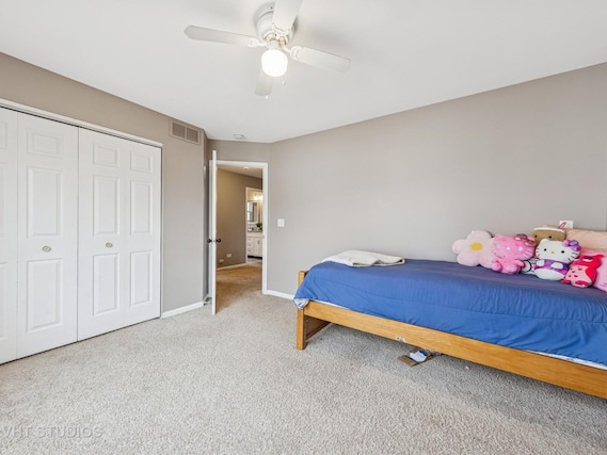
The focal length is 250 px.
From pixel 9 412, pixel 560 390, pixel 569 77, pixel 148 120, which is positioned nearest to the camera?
pixel 9 412

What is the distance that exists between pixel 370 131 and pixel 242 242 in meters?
4.41

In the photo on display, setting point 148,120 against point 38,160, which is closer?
point 38,160

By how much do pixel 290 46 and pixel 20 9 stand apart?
5.30 ft

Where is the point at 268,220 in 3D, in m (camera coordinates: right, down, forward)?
(-0.56, -0.11, 3.84)

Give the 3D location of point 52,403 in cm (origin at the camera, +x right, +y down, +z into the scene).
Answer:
(-152, 107, 145)

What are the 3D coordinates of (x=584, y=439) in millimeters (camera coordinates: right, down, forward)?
(1443, 1099, 1382)

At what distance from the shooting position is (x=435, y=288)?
172 centimetres

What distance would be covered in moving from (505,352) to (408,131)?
2184 mm

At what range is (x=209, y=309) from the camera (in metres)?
3.13

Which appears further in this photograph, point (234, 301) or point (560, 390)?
point (234, 301)

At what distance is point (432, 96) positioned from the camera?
2493 millimetres

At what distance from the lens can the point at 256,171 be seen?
587 centimetres

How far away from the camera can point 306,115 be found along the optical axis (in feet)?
9.47

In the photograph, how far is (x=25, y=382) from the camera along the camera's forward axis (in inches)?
63.7

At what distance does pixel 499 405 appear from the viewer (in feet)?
5.29

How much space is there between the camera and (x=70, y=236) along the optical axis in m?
2.10

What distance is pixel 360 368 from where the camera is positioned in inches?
77.4

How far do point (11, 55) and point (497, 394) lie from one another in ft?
13.8

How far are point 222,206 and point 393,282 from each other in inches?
189

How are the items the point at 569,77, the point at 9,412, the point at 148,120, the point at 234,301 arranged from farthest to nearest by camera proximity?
the point at 234,301 → the point at 148,120 → the point at 569,77 → the point at 9,412

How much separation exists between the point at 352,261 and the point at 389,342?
866mm

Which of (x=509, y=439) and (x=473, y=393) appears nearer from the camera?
(x=509, y=439)
